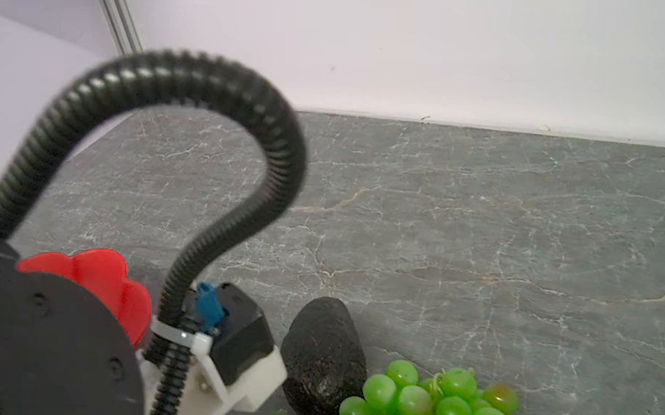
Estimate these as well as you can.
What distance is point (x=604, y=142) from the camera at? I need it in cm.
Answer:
54.8
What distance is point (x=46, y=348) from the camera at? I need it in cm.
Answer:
10.9
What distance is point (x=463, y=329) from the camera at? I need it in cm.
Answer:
39.3
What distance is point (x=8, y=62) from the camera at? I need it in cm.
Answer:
70.1
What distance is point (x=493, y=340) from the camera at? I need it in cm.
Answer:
38.3
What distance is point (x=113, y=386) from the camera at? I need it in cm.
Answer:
12.4
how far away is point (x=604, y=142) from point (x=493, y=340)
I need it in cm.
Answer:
25.5
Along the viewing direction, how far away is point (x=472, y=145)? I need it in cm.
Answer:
58.1
